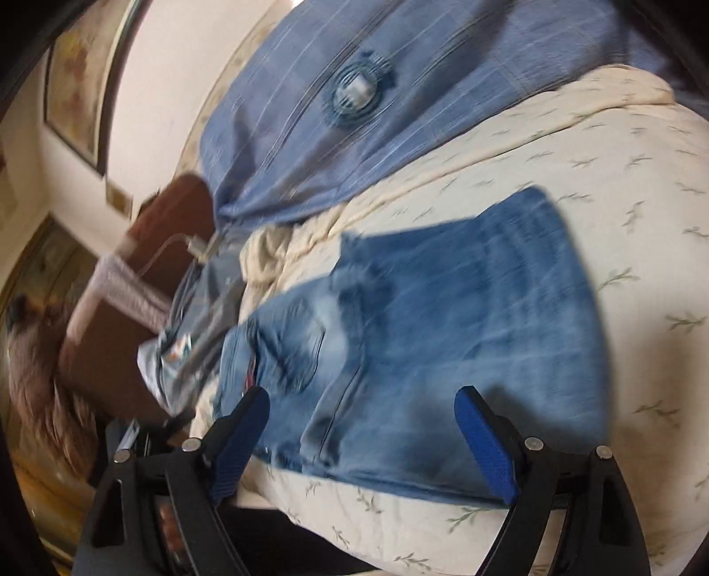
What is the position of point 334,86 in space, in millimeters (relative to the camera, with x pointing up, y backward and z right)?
(390, -354, -42)

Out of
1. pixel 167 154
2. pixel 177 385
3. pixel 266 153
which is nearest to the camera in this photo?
pixel 177 385

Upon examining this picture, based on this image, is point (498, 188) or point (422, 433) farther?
point (498, 188)

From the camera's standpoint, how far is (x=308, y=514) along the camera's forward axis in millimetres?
186

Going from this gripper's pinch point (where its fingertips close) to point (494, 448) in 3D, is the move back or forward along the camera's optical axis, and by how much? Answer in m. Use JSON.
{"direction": "back", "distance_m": 0.058}

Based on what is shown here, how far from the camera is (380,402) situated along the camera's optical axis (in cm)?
17.6

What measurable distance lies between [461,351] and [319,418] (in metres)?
0.107

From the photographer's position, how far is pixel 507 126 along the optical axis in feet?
0.767

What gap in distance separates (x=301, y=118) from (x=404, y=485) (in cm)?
57.2

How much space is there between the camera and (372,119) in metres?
0.363

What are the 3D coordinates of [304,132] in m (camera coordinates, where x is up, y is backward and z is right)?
(0.339, -0.431, -0.103)

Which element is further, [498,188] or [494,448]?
[498,188]

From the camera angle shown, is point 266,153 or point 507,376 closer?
point 507,376

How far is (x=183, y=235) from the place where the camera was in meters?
0.831

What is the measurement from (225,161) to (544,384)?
0.708m

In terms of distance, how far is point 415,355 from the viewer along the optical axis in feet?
0.582

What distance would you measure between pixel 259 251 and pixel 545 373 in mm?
501

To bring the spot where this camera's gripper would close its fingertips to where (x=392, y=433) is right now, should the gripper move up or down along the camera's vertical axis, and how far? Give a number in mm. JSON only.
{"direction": "down", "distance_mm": 40}

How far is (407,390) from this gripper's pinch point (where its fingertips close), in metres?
0.051

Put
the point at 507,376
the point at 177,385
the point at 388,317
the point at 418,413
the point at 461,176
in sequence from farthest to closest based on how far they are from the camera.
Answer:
the point at 177,385 > the point at 461,176 > the point at 388,317 > the point at 418,413 > the point at 507,376

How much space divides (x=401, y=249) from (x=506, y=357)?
0.416 ft

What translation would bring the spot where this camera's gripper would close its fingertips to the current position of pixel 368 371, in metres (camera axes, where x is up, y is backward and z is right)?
(-0.007, -0.066, 0.006)

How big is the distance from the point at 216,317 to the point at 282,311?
0.242 m

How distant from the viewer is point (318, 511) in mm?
180

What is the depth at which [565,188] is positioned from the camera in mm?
147

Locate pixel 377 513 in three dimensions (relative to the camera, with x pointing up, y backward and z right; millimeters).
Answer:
(-135, -145, 13)

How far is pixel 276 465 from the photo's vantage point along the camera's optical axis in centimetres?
23.2
